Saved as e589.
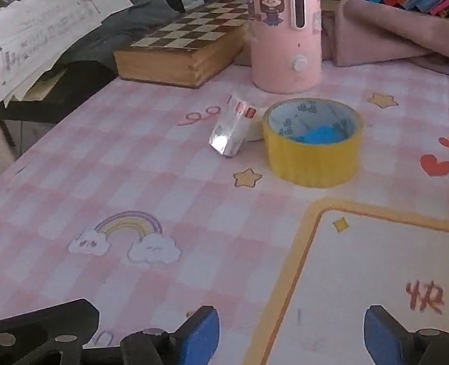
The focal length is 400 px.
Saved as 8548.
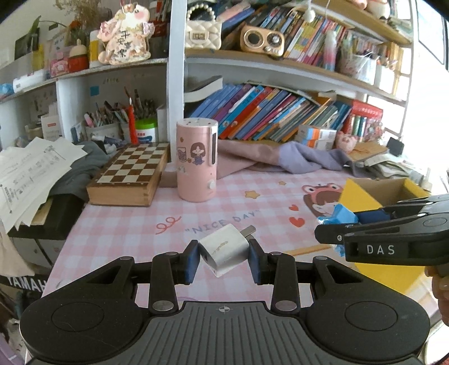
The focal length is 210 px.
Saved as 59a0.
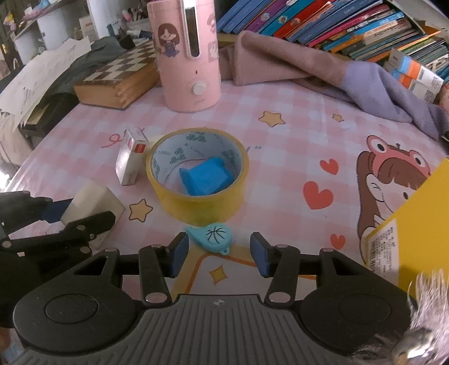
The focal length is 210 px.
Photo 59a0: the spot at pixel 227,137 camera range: 7 inches
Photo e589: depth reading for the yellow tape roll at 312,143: 14 inches
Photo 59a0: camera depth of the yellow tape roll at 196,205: 6 inches
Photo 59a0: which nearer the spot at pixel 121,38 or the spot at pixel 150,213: The spot at pixel 150,213
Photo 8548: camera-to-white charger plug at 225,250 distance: 5 inches
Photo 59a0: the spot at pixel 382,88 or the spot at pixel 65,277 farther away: The spot at pixel 382,88
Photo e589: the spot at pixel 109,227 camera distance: 13 inches
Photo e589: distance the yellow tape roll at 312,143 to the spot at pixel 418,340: 11 inches
